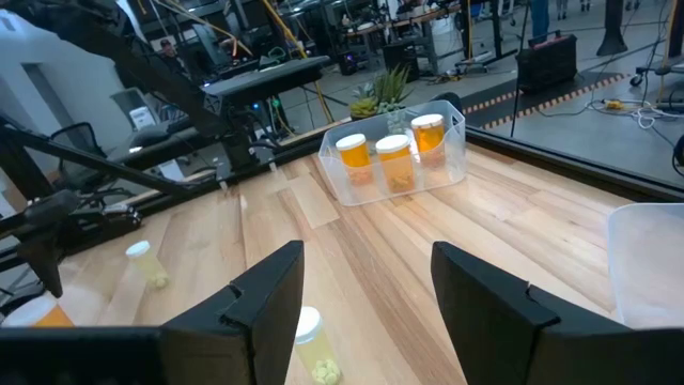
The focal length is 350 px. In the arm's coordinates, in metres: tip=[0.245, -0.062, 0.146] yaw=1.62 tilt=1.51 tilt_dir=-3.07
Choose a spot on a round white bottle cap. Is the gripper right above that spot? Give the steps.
Round white bottle cap: at (25, 317)
Spot straight below the gripper: below the image
Gap right in the image ≈ -0.367 m
Gap up in the image ≈ 0.168 m
Image right, in the arm's axes = (cos(yaw), sin(yaw)) = (cos(1.62), sin(1.62)) = (-0.049, 0.999)
Image up, in the arm's axes = (-sin(yaw), cos(yaw)) = (-0.999, -0.049)
Move = gap right · image right + gap up · image up = -0.367 · (-0.049, 0.999) + 0.168 · (-0.999, -0.049) = (-0.150, -0.375) m
Goal = tip + move = (0.245, -0.062) + (-0.150, -0.375) = (0.095, -0.437) m
Distance to move = √((-0.150)² + (-0.375)²) = 0.404 m
Lined up (within 0.02 m)? 0.404 ≥ 0.02, so no
